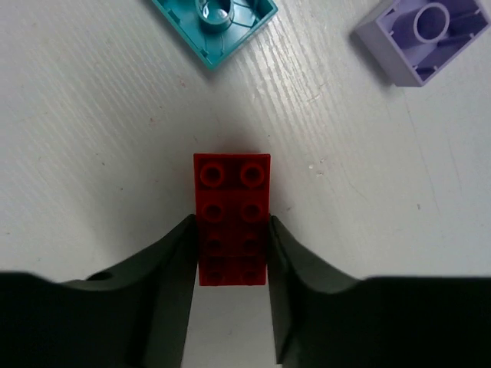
7.3 centimeters wide hole, the red two-by-four studded plastic brick near (232, 185) pass or not
(A) Yes (B) No
=> A
between the teal plastic brick near (215, 18) and the white tabletop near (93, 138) which is further from camera
(A) the teal plastic brick (B) the white tabletop
=> B
Depth to the lavender plastic brick near (422, 34), please.
(A) 19.9 centimeters (B) 11.5 centimeters
=> B
Measure the teal plastic brick near (215, 18) to the white tabletop, straight line.
(A) 7.4 centimeters (B) 4.3 centimeters
=> A
